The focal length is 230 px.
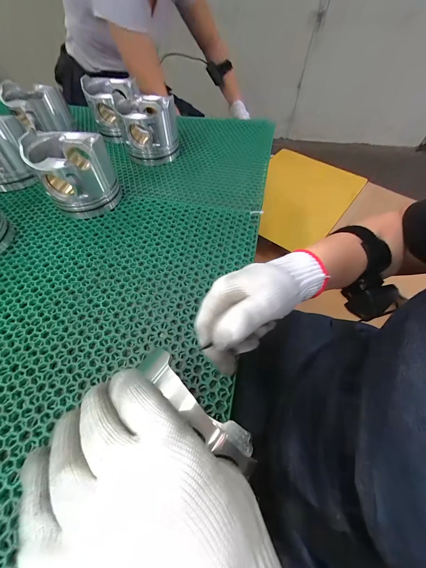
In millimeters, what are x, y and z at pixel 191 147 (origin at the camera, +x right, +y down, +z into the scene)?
(-49, -303, 513)

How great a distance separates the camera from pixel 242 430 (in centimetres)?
20.6

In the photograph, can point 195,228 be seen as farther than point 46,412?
Yes

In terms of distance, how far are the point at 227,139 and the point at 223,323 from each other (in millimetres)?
635

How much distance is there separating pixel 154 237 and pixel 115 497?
31.2 cm

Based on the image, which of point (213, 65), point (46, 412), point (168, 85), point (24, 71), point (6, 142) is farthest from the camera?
point (24, 71)

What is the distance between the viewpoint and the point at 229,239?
0.359 metres

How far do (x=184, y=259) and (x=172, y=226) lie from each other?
0.072 meters

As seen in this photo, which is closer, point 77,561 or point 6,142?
point 77,561

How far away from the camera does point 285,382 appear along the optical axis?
0.390 m

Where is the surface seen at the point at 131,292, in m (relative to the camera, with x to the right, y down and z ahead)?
(-0.109, 0.011, 0.309)

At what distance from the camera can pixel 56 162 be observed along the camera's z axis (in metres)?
0.325

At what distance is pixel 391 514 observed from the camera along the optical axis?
0.156 meters

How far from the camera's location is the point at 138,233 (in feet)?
1.196

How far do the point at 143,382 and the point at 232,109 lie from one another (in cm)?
118.6

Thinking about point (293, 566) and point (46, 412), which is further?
point (293, 566)

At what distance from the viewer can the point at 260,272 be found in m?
0.195

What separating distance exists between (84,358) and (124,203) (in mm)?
267

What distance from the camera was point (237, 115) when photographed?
3.347 ft

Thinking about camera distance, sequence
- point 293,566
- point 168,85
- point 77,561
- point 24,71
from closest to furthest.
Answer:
point 77,561 → point 293,566 → point 168,85 → point 24,71

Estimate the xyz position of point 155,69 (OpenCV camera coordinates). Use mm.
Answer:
(-166, -619, 665)

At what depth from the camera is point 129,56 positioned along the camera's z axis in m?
0.644

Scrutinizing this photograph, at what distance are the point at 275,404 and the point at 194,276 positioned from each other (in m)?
0.279
